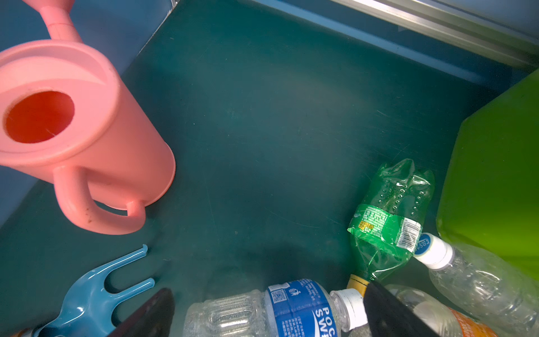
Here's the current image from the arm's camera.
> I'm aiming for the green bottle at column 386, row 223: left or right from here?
right
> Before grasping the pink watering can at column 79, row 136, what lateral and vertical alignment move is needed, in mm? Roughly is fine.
left by 115 millimetres, up by 61 millimetres
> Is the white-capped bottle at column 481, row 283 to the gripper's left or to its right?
right
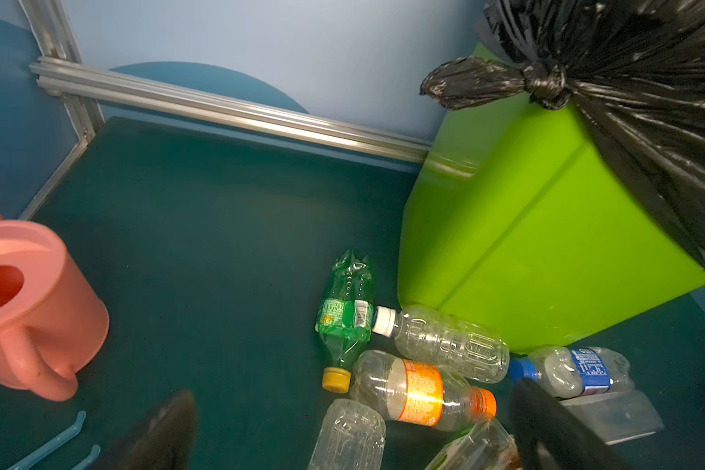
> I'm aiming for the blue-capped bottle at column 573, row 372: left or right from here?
right
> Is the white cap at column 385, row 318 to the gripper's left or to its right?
right
